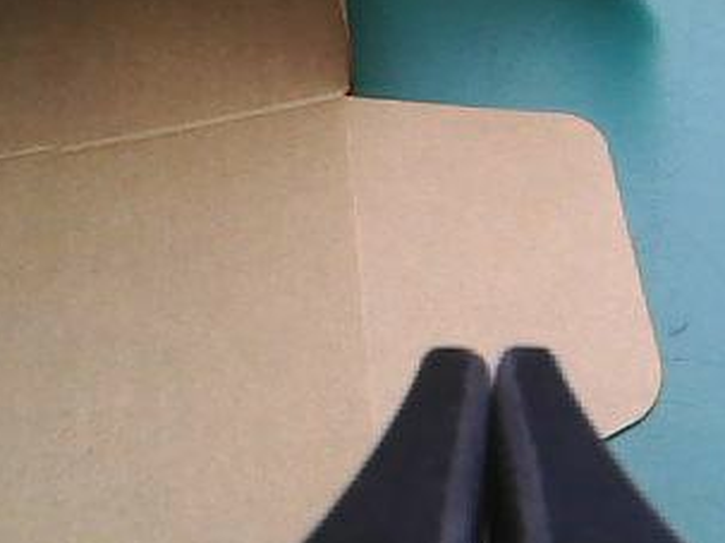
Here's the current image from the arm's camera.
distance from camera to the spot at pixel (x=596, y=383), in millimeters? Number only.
392
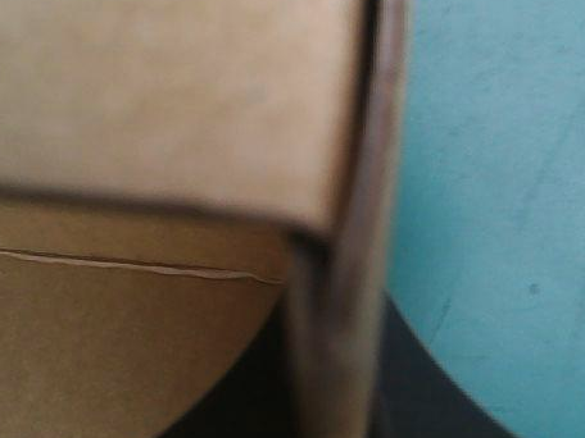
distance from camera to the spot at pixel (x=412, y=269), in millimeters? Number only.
271
